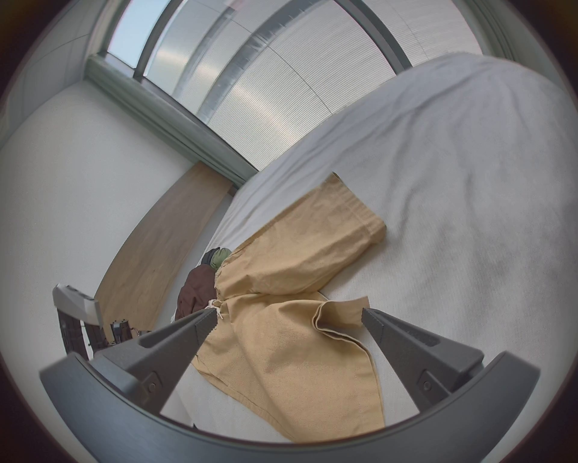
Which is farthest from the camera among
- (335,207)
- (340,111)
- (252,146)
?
(252,146)

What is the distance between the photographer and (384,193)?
0.734 ft

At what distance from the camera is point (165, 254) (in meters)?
0.833

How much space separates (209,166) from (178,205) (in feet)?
1.687

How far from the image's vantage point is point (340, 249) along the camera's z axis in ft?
0.661

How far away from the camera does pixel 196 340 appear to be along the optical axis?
2.54 inches

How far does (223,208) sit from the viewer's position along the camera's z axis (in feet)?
4.166

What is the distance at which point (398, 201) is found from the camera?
0.196 metres

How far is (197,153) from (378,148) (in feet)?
4.624

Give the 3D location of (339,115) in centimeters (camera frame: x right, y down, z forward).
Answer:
(27.3, -62.7, 70.3)

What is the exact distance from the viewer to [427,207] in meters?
0.157

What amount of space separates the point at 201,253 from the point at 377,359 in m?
1.134

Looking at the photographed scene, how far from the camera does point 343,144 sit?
43.9 centimetres

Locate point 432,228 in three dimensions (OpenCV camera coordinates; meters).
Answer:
(0.168, -0.004, 0.142)

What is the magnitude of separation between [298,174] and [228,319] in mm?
492

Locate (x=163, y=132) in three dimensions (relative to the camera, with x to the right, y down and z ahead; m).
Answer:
(-1.107, -0.880, 1.000)

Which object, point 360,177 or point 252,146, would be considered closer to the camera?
point 360,177

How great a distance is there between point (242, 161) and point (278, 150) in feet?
1.066

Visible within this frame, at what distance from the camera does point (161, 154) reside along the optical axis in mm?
1045

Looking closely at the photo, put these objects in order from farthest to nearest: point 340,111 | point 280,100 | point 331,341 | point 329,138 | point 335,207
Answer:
point 280,100 → point 340,111 → point 329,138 → point 335,207 → point 331,341

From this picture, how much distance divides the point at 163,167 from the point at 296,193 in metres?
1.286

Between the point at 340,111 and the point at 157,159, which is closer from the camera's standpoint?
the point at 340,111

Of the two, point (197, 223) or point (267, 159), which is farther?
point (267, 159)
